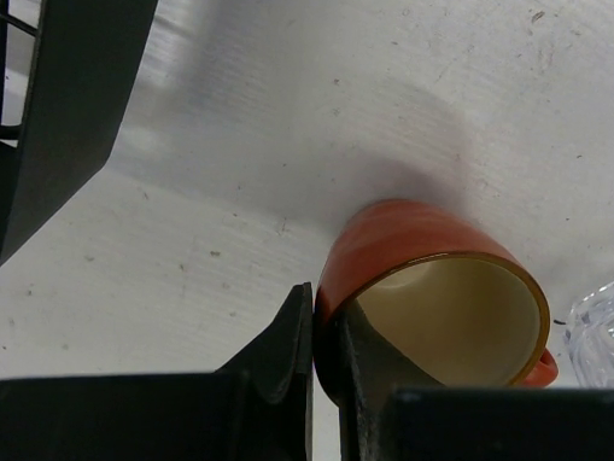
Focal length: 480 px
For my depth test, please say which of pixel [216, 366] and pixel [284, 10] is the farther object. pixel [216, 366]
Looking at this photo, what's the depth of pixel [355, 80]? 14.4cm
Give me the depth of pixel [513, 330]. 14.0cm
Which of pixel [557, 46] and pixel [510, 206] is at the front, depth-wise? pixel [557, 46]
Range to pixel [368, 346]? 9.6cm
